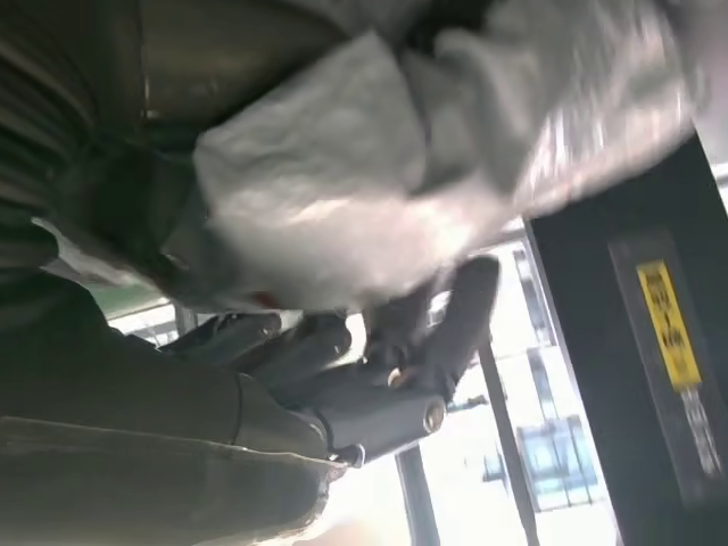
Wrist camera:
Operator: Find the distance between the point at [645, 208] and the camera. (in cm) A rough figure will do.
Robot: It's about 38 cm away.
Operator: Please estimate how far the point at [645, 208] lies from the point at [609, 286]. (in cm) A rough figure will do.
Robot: Around 7 cm.
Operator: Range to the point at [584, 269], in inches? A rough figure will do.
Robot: The point at [584, 269] sits about 15 in away.
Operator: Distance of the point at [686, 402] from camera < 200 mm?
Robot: No.
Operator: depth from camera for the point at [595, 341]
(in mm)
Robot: The camera is 373 mm from the point at [595, 341].
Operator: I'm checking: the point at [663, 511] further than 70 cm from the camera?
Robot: No.
